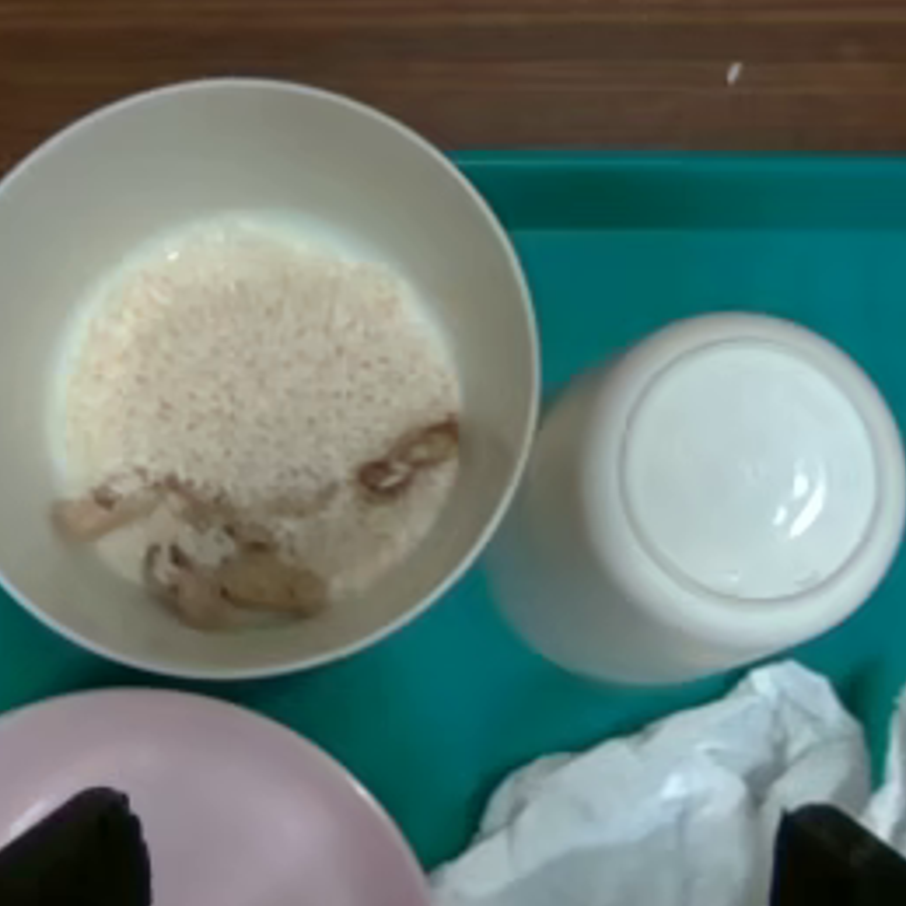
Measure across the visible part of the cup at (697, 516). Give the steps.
True span: about 5.4 cm
Edge pixels: (619, 359), (766, 654)
Span in pixels = sqrt((766 - 619)^2 + (654 - 359)^2) = 330 px
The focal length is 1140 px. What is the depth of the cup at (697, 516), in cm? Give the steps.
Distance = focal length * true span / span in pixels = 1140 * 5.4 / 330 = 18.7 cm
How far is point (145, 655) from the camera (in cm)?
21.4
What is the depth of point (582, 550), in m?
0.19
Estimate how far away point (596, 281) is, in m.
0.28
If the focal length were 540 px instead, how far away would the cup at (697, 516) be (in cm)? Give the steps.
Distance = focal length * true span / span in pixels = 540 * 5.4 / 330 = 8.8 cm
